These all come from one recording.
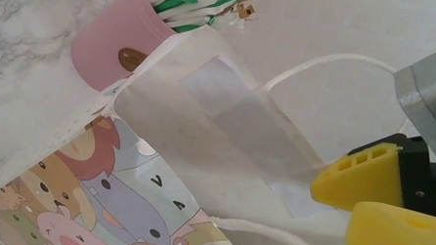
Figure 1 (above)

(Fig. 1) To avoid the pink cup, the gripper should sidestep right.
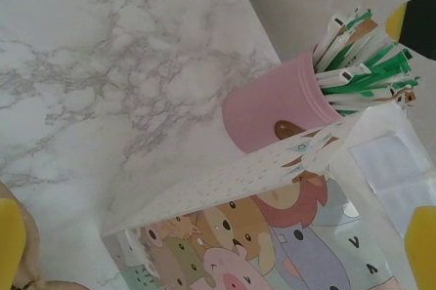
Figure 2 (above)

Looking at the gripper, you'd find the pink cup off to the right in this shot.
